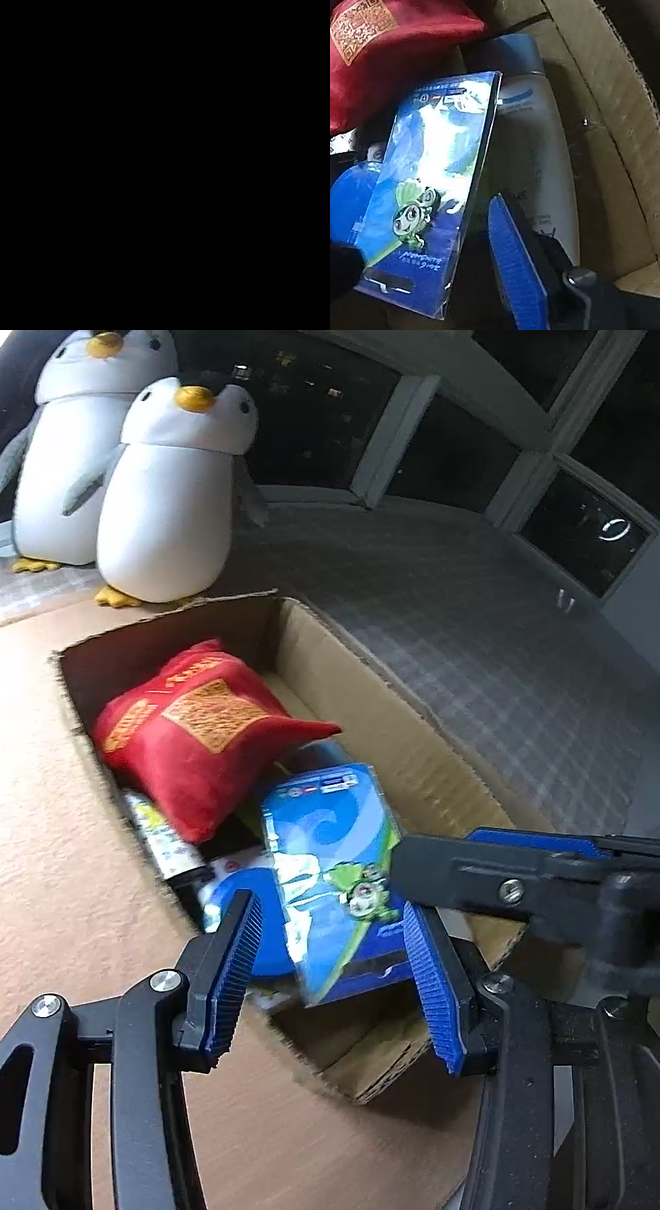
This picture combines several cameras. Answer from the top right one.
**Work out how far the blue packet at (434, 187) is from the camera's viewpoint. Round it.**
About 16cm from the camera.

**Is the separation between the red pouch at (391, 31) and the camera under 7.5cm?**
no

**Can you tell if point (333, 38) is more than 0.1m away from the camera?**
yes

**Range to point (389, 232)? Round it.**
Approximately 16cm.

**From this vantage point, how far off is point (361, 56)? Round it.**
18cm from the camera.

